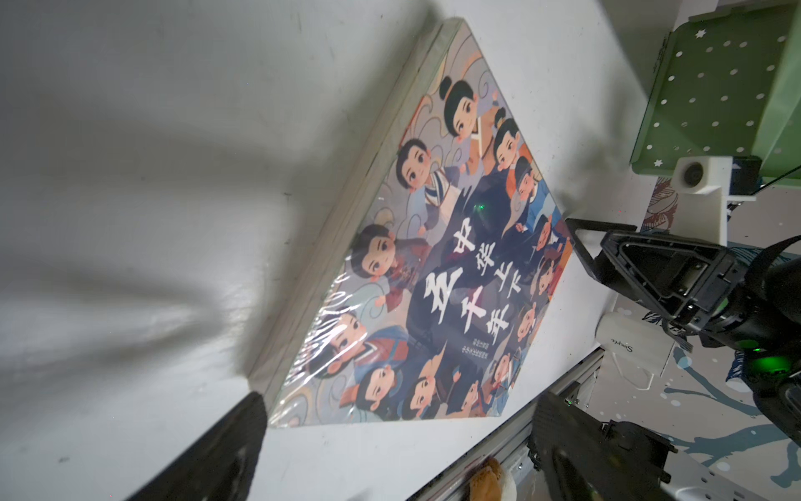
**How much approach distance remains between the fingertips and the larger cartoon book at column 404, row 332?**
4.8 cm.

